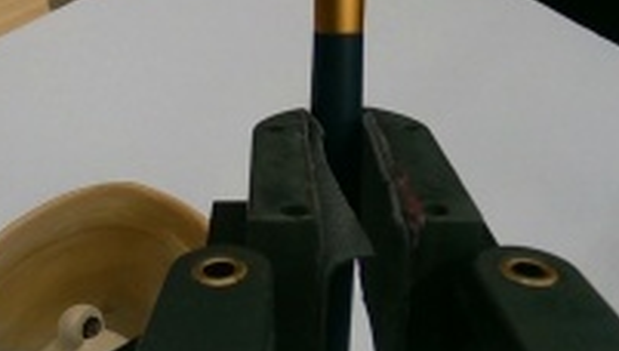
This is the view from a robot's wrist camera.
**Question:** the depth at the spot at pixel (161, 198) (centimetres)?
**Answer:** 20.2cm

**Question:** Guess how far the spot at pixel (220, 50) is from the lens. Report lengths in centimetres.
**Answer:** 37.4cm

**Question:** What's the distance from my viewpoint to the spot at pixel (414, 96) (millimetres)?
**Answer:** 392mm

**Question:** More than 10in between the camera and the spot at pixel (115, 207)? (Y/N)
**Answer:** N

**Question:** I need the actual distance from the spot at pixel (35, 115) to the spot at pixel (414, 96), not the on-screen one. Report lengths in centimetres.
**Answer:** 20.9cm

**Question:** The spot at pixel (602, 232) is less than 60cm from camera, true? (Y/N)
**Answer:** Y

